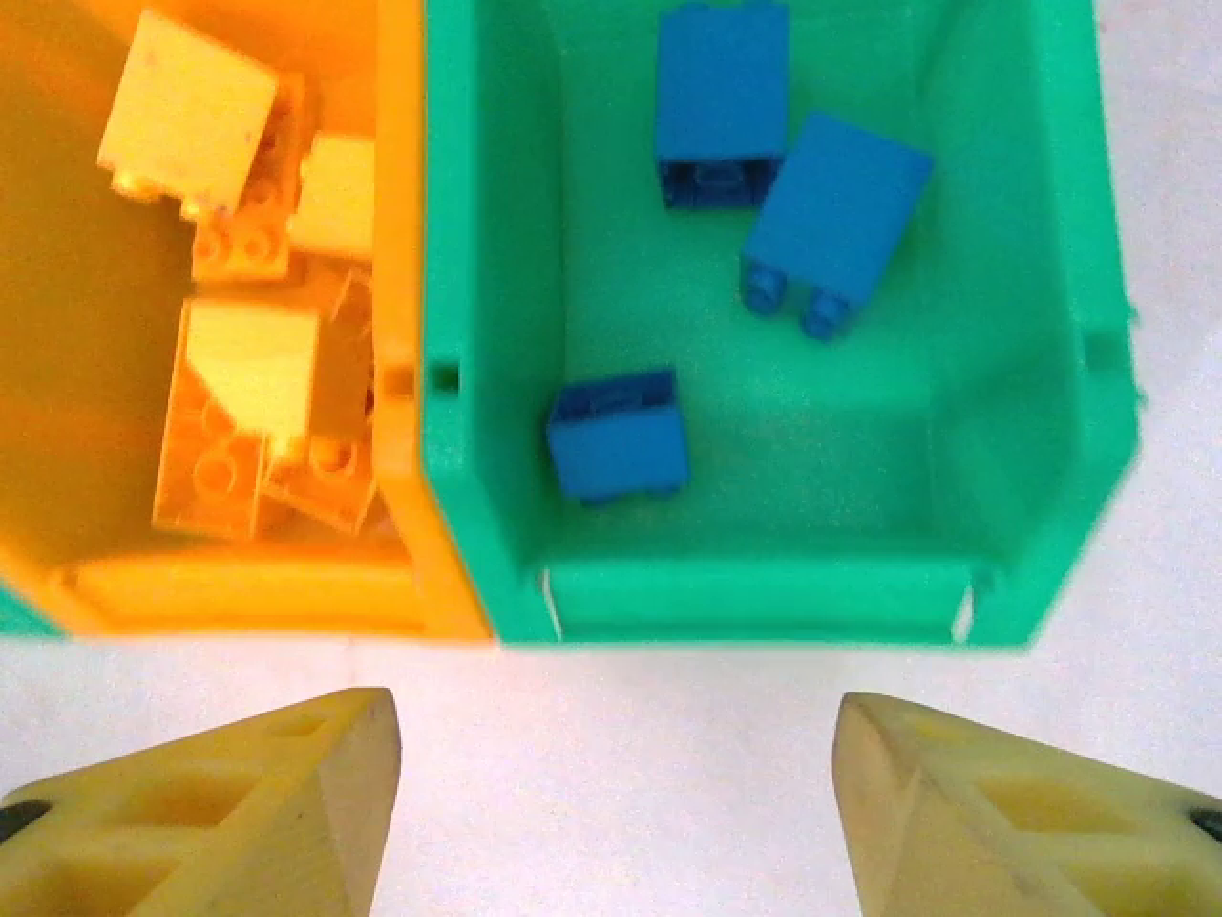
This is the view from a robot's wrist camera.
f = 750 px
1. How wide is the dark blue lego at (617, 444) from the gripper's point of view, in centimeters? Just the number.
3
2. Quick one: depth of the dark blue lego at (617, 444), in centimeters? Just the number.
17
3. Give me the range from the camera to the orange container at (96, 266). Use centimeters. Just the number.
20
